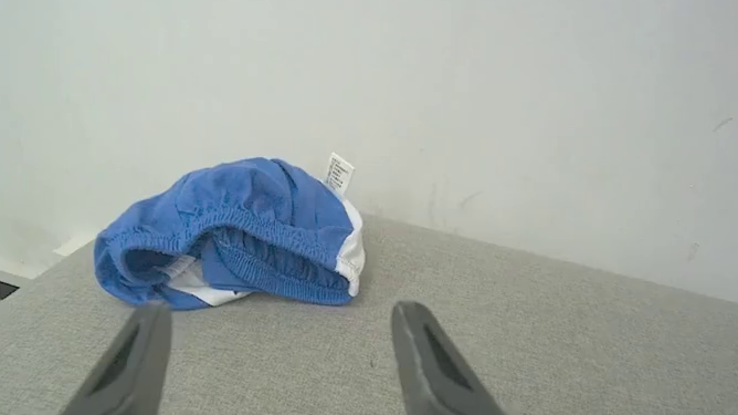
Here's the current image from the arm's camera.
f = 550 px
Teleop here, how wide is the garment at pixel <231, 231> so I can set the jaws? Somewhere near 9.1 centimeters.
